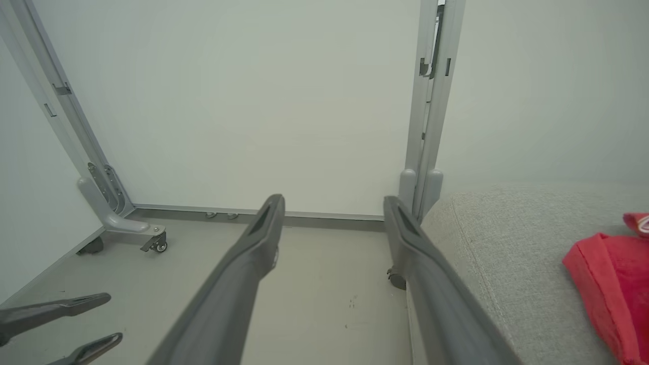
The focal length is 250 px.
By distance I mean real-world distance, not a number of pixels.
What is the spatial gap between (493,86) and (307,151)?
471 millimetres

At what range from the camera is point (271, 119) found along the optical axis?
2.210ft

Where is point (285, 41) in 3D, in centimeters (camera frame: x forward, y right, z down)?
(56.8, -9.3, -36.9)

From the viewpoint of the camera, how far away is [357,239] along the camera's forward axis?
832 millimetres

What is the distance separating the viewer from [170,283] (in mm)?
722

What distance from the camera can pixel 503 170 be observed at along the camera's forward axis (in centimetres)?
64.1

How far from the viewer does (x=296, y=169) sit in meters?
0.74

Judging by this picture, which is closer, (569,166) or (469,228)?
(469,228)

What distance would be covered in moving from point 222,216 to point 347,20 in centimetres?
79.5

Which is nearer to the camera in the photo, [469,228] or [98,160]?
[469,228]

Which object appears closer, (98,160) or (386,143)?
(386,143)

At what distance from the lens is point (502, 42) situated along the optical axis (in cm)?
49.9

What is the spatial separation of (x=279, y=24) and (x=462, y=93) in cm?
44.6

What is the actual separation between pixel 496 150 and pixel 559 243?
0.44m

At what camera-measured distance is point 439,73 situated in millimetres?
552

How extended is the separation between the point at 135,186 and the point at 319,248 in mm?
719

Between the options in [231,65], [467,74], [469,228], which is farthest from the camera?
[231,65]

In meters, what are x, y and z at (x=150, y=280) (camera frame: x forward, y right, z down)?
(0.736, -0.530, 0.240)

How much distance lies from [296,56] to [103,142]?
740 mm

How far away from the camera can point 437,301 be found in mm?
65

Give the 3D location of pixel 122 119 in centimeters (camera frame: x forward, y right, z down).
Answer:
(75.3, -63.3, -25.5)

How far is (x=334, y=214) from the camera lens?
80.7 cm

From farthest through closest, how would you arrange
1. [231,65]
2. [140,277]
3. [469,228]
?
[140,277] > [231,65] > [469,228]
